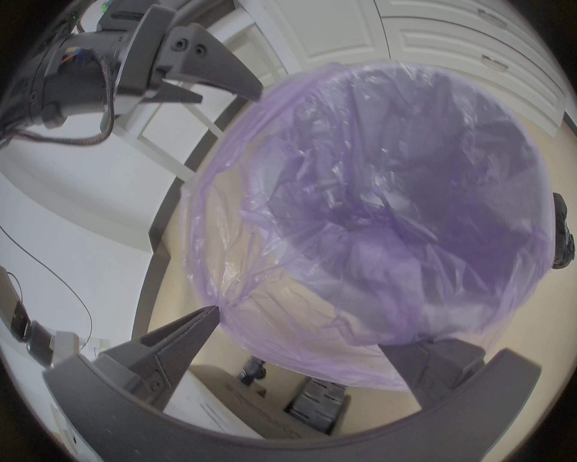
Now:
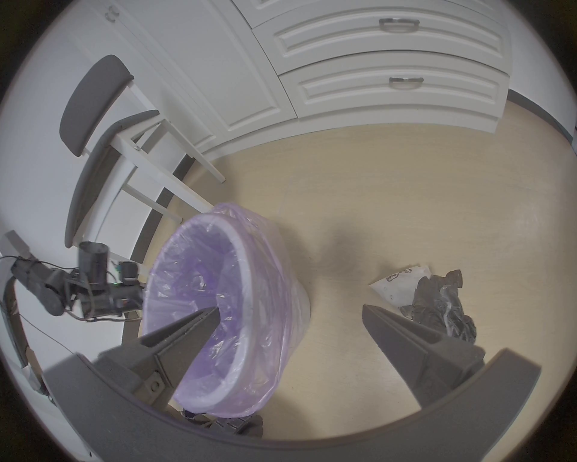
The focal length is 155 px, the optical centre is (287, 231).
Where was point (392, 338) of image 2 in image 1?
on the gripper
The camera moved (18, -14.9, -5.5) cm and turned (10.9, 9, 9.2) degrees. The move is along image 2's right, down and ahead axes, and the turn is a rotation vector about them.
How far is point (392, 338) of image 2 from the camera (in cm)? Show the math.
Match in image 1: it moves with the camera, so can't triangulate
Depth by eye ≈ 5.8 cm
